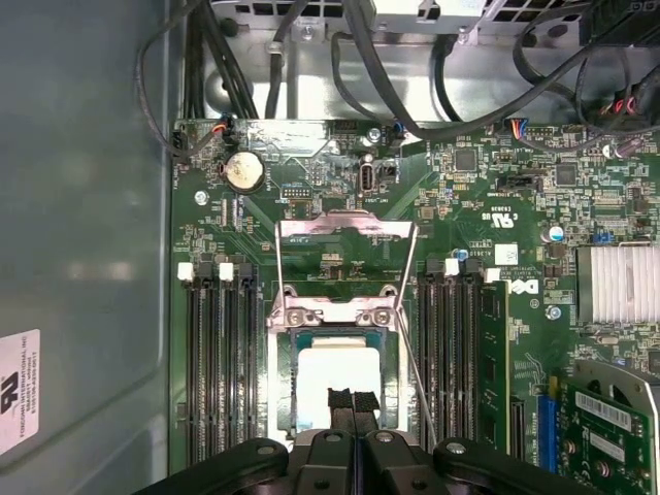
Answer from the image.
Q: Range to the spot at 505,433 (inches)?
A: Around 7.7 in.
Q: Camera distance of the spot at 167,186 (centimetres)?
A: Somewhere near 22.3 cm.
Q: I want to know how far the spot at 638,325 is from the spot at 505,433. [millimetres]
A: About 111 mm apart.
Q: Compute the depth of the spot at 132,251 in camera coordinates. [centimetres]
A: Its depth is about 18.5 cm.
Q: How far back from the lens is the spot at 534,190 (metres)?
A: 0.234 m, roughly.
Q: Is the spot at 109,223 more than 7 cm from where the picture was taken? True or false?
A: True.
